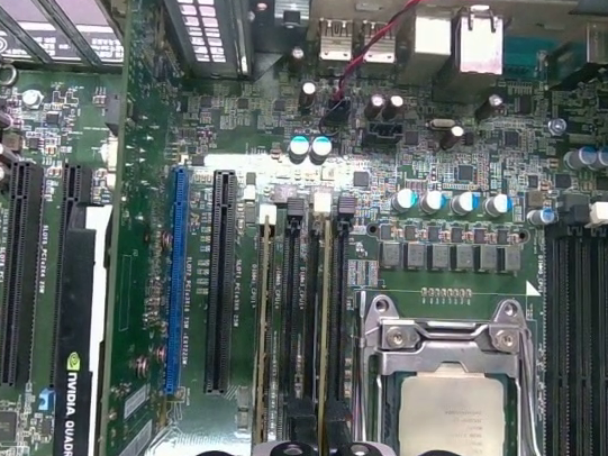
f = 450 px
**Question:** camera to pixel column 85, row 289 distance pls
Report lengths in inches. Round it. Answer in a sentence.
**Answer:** The depth is 4 in.

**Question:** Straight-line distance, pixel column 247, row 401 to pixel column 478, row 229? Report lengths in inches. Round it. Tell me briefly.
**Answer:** Roughly 5 in in a straight line.

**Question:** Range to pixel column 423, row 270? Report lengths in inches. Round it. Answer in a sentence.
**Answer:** It's about 7 in away.

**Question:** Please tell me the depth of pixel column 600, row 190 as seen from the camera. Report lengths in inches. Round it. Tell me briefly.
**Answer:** Roughly 8 in from the viewpoint.

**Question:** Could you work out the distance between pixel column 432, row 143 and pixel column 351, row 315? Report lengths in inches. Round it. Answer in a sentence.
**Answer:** My estimate is 3 in.

